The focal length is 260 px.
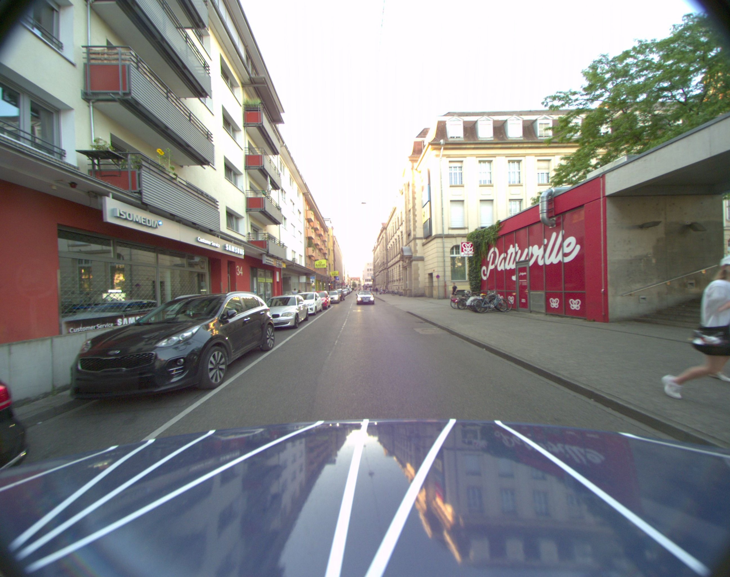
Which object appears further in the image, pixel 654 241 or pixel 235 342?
pixel 654 241

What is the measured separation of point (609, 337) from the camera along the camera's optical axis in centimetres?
688

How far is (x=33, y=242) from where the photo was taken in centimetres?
572

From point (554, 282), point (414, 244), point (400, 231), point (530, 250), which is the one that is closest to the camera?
point (554, 282)

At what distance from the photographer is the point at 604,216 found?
848 cm

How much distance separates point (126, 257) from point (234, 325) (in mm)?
32708

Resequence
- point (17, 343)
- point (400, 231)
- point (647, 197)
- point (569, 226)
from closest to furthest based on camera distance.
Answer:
point (17, 343) < point (647, 197) < point (569, 226) < point (400, 231)

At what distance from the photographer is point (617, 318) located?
8450mm

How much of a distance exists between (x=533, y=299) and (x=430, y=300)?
1664 centimetres

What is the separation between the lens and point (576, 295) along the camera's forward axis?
384 inches

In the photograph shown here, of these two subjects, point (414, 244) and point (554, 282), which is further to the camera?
point (414, 244)

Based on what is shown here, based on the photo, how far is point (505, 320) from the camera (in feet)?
36.1

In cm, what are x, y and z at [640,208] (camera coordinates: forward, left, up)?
(842, -902, 273)

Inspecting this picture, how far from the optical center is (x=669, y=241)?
27.8 ft

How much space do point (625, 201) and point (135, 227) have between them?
48.6 ft

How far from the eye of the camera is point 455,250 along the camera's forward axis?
96.5 feet

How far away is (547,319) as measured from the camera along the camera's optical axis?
1107 cm

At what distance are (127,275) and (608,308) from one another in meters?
39.1

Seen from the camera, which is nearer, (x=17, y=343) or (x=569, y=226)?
(x=17, y=343)

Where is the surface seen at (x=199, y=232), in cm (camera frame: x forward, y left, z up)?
(1011, 658, 231)

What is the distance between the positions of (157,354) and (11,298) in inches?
186

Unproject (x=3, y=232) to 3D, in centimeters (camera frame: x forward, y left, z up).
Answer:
(525, 743, 120)

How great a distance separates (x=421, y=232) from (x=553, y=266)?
24.6 meters
